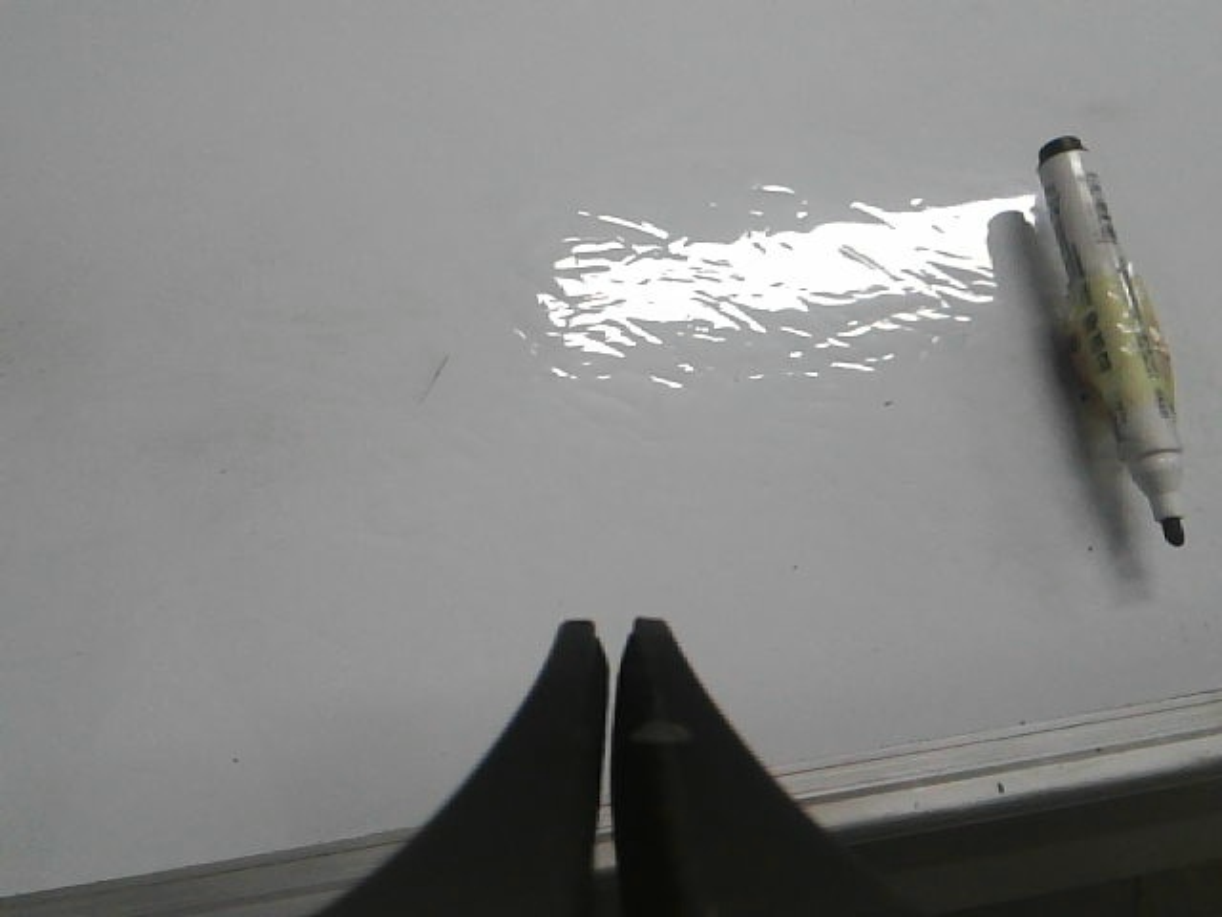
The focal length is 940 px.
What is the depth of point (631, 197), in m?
0.32
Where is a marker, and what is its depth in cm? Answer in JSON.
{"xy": [1117, 348], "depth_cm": 27.7}
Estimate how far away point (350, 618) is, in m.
0.27
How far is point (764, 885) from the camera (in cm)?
6.4
